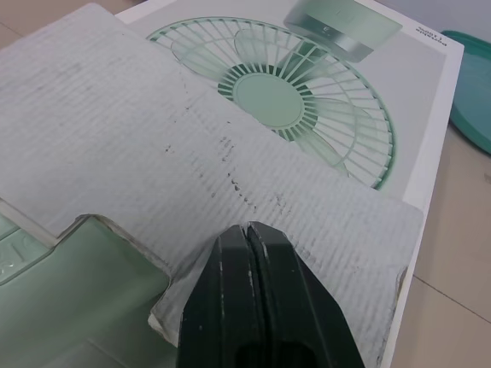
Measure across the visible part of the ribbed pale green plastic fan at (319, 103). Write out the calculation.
Actual span ≈ 10.6 cm
Endpoints: (191, 19), (393, 151)
Span in the image = √((393 − 191)² + (151 − 19)²) = 241 px
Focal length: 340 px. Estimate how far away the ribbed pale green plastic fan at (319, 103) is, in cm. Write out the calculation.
Depth = focal length × actual span ÷ span in the image = 340 × 10.6 ÷ 241 = 15.0 cm
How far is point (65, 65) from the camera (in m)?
0.117
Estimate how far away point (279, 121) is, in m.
0.131
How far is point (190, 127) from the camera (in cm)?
11.7
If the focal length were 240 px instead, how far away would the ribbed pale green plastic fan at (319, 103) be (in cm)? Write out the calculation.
Depth = focal length × actual span ÷ span in the image = 240 × 10.6 ÷ 241 = 10.6 cm
